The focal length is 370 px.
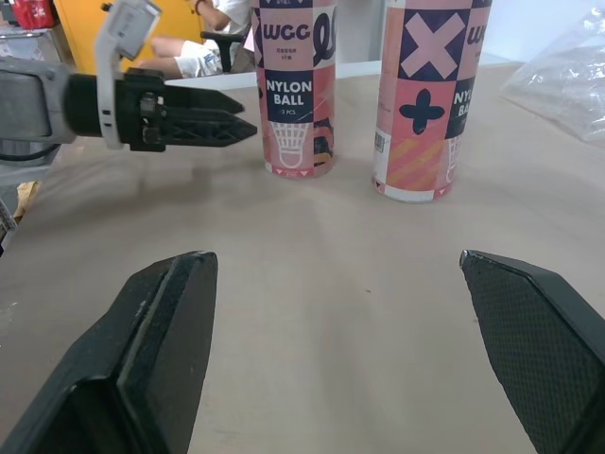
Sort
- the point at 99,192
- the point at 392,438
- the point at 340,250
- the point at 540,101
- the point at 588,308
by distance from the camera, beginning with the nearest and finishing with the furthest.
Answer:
the point at 588,308 < the point at 392,438 < the point at 340,250 < the point at 99,192 < the point at 540,101

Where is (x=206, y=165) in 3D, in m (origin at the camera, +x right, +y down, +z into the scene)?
(-0.093, -0.060, 0.356)

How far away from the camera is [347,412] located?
0.506ft

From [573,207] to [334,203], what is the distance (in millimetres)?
184

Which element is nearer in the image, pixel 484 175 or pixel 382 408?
pixel 382 408

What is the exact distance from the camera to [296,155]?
316mm

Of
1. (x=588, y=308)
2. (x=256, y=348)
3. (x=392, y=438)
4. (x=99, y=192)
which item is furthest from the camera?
(x=99, y=192)

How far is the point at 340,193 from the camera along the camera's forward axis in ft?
1.005

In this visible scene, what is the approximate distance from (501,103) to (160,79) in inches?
17.06

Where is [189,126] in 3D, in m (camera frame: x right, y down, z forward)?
(-0.089, -0.079, 0.287)

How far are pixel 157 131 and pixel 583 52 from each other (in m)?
0.505

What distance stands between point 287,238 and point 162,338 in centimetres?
19.7

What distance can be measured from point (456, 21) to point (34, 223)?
1.066 ft

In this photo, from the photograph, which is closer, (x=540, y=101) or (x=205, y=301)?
(x=205, y=301)

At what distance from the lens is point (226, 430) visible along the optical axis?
0.149 meters

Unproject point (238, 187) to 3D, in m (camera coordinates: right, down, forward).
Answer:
(-0.056, -0.034, 0.317)

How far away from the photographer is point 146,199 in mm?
304

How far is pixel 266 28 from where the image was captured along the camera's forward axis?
10.37 inches

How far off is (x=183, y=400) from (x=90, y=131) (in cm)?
29.0

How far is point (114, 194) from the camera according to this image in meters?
0.312

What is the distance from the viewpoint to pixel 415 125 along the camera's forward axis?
25.9 cm

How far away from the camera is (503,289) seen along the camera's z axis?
3.22 inches

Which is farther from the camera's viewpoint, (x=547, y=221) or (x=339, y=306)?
(x=547, y=221)
